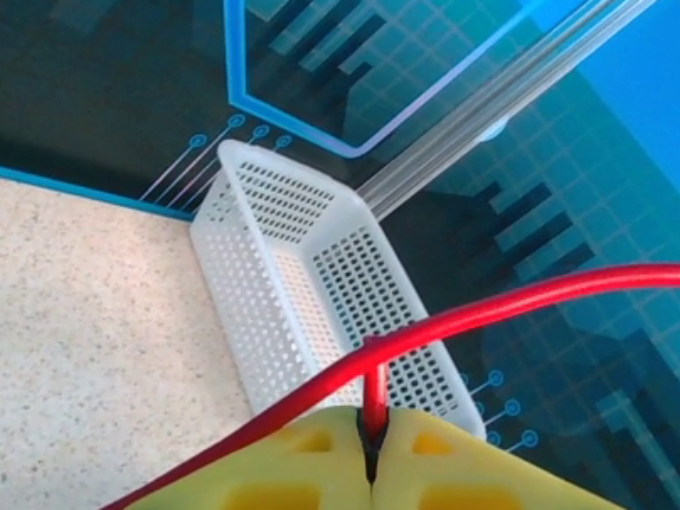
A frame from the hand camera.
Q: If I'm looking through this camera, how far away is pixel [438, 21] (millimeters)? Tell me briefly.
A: Judging by eye, pixel [438, 21] is 642 mm from the camera.
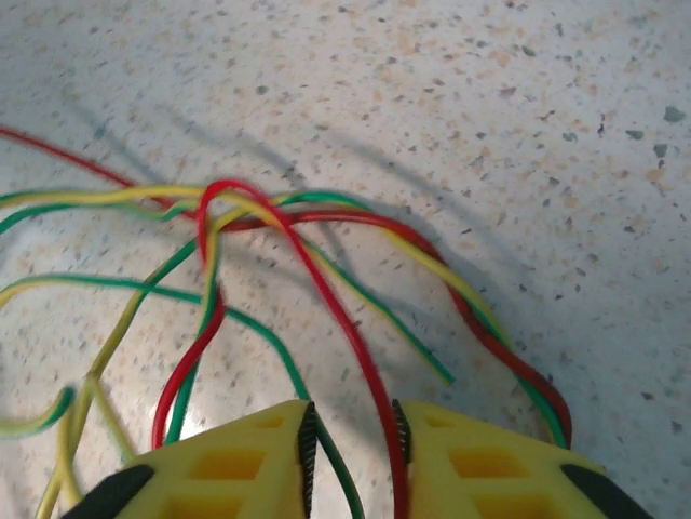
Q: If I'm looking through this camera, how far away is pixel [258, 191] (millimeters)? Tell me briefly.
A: Judging by eye, pixel [258, 191] is 127 mm from the camera.
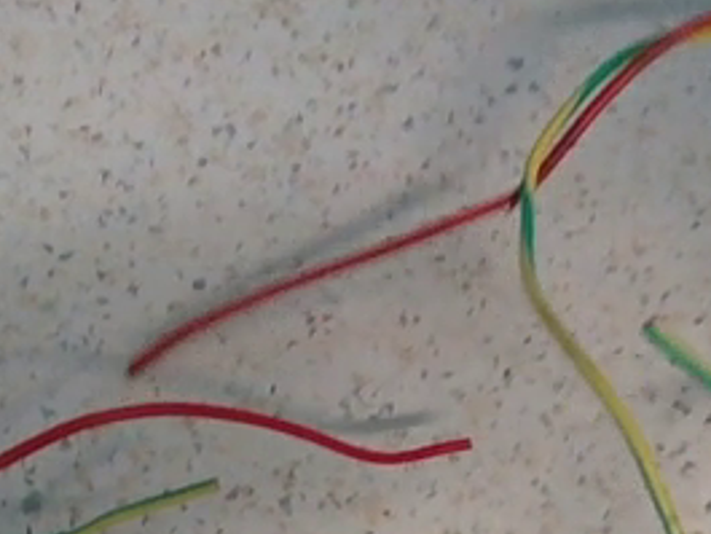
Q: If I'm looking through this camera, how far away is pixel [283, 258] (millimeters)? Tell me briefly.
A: Judging by eye, pixel [283, 258] is 257 mm from the camera.
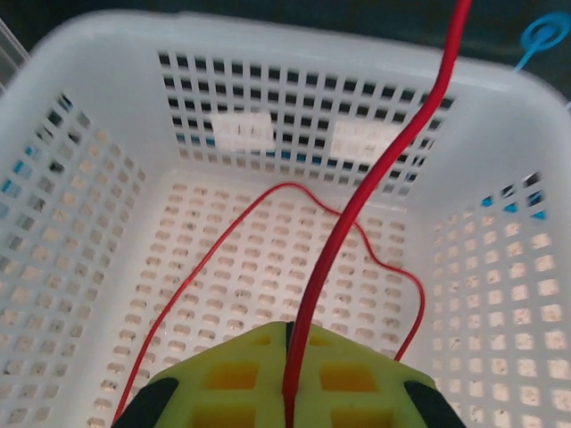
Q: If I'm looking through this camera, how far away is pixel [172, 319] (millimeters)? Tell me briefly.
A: Judging by eye, pixel [172, 319] is 215 mm from the camera.
